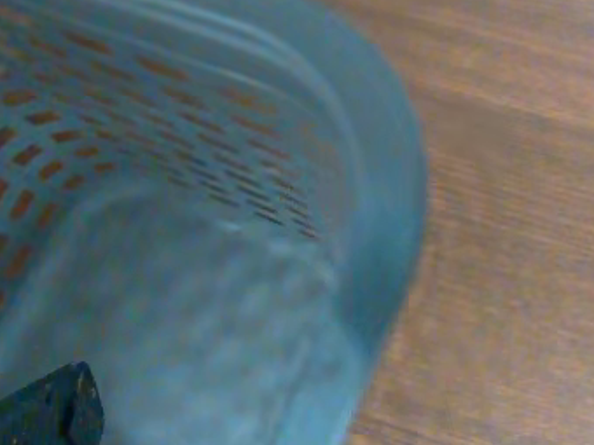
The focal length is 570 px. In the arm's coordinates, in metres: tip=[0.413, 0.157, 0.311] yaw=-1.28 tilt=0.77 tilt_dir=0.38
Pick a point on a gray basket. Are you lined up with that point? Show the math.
Gray basket: pixel (126, 175)
Where the gripper would land if it went straight down: (417, 380)
Gap right in the image ≈ -0.213 m
Gap up in the image ≈ 0.141 m
Image right, in the arm's axes = (cos(yaw), sin(yaw)) = (cos(-1.28), sin(-1.28)) = (0.287, -0.958)
Image up, in the arm's axes = (-sin(yaw), cos(yaw)) = (0.958, 0.287)
Move = gap right · image right + gap up · image up = -0.213 · (0.287, -0.958) + 0.141 · (0.958, 0.287) = (0.074, 0.245) m
Goal = tip + move = (0.413, 0.157) + (0.074, 0.245) = (0.487, 0.402) m
Distance to move = √(0.074² + 0.245²) = 0.256 m
Lined up (within 0.02 m)? 0.256 ≥ 0.02, so no
